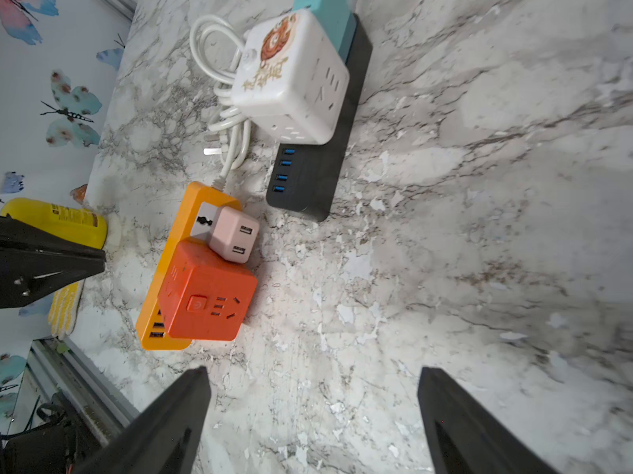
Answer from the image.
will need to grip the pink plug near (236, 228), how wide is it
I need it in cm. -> About 4.2 cm, judging by the image.
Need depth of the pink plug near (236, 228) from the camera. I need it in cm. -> The depth is 23.4 cm.
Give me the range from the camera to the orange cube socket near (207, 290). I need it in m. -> That's 0.213 m.
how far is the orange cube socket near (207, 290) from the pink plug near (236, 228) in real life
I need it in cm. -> 5.5 cm
